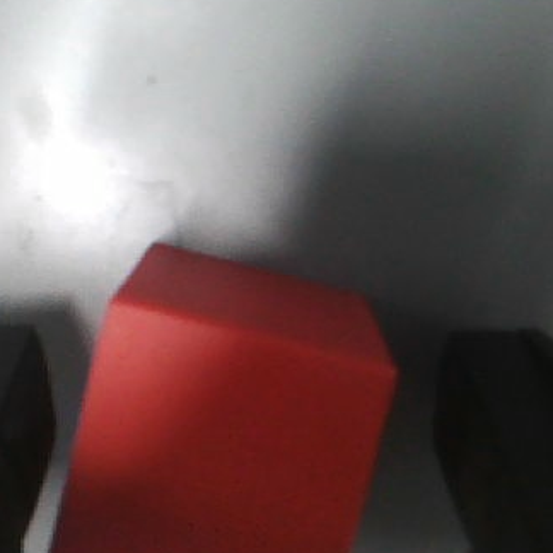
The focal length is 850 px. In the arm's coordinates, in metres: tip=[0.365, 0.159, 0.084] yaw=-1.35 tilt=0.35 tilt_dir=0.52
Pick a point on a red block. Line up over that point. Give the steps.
Red block: at (241, 381)
Where the gripper would land: (231, 380)
Error right in the picture ≈ 0.003 m
Error up in the picture ≈ 0.005 m
Picture right, in the arm's axes = (cos(yaw), sin(yaw)) = (cos(-1.35), sin(-1.35)) = (0.219, -0.976)
Picture up, in the arm's axes = (-sin(yaw), cos(yaw)) = (0.976, 0.219)
Move = error right * picture right + error up * picture up = 0.003 * (0.219, -0.976) + 0.005 * (0.976, 0.219) = (0.006, -0.002) m
Target = tip + move = (0.365, 0.159) + (0.006, -0.002) = (0.371, 0.157) m
Length of the move = sqrt(0.006^2 + (-0.002)^2) = 0.006 m
Lined up already (within 0.02 m)? 0.006 < 0.02, so yes
